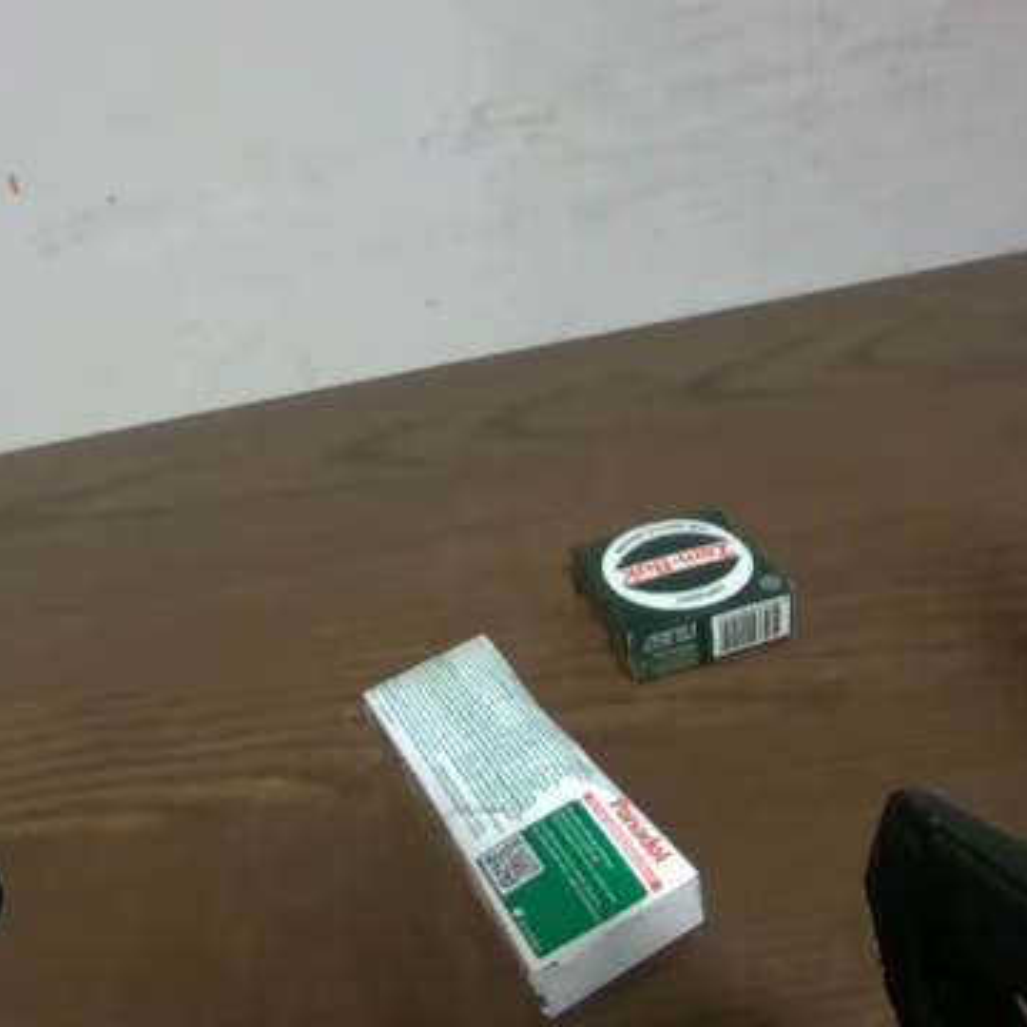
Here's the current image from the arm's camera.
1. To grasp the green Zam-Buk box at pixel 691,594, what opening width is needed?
Around 6.4cm across.
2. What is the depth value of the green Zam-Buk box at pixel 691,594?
Looks like 33.5cm.
